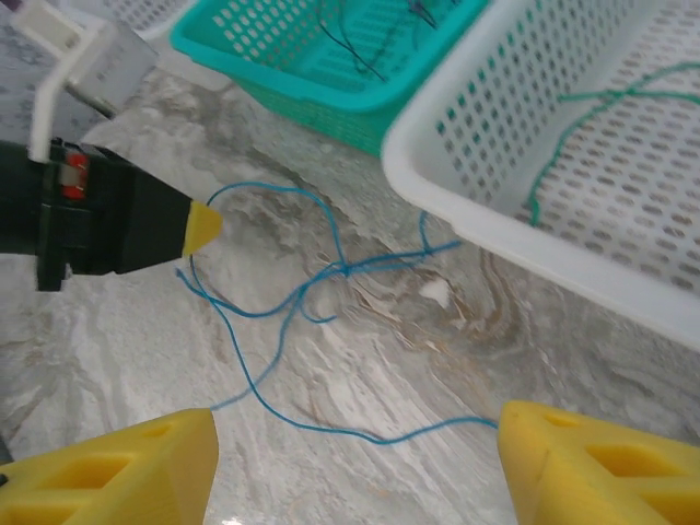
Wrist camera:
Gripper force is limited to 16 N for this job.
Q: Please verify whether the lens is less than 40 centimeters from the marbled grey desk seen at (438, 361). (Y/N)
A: Y
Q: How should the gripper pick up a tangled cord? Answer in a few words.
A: Pinch a loose end, lift slowly
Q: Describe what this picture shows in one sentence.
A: Thin blue cords lie tangled on a grey marbled surface beside plastic baskets, with yellow gripper fingers at the bottom edge and a black tool with a yellow tip on the left.
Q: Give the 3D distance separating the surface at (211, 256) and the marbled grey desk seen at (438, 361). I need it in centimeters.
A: Straight-line distance, the surface at (211, 256) to the marbled grey desk seen at (438, 361): 21.7 centimeters.
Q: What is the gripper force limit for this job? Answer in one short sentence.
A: The gripper force limit is 16 N.
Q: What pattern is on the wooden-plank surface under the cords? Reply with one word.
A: Marble
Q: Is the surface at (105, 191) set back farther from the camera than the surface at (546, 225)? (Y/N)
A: N
